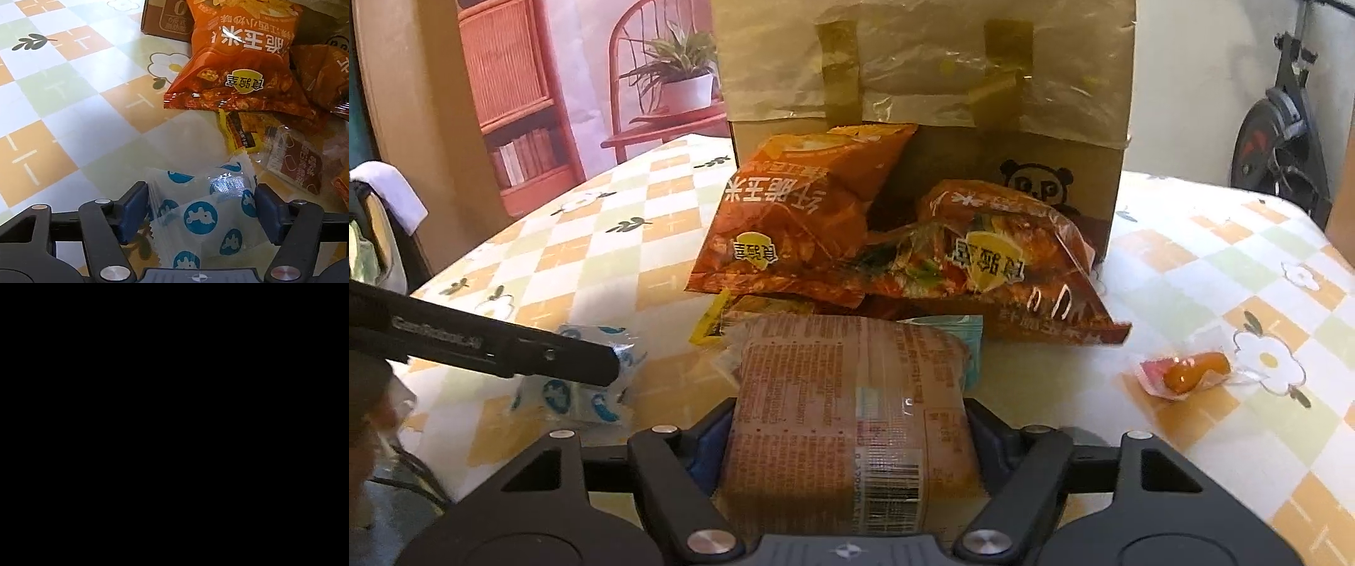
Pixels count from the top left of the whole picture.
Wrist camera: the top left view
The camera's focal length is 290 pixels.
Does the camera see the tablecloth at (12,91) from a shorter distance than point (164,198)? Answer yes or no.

no

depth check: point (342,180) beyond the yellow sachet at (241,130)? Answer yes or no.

no

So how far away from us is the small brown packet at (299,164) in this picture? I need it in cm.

About 21.8 cm.

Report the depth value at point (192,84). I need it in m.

0.238 m, roughly.

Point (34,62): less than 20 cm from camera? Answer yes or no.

no

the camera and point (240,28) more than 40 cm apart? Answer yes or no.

no

